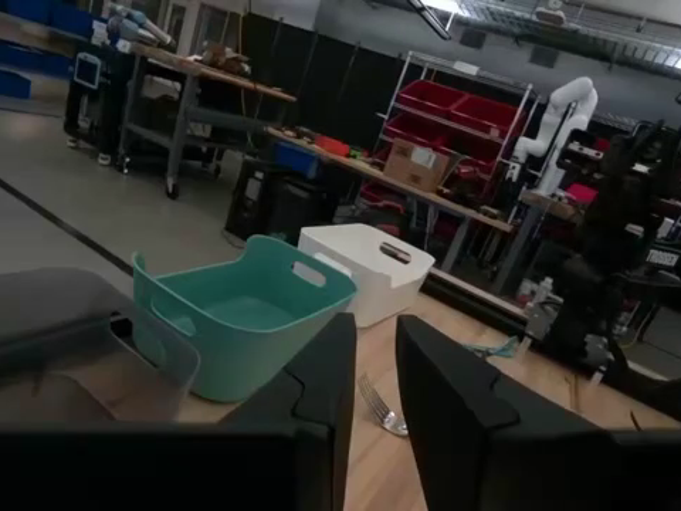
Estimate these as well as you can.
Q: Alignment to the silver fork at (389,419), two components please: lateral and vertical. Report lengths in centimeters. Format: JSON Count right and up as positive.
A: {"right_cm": 3.3, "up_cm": -22.2}
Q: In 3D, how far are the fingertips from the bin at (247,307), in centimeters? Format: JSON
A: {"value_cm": 42.1}
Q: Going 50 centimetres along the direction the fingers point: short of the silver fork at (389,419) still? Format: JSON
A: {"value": false}
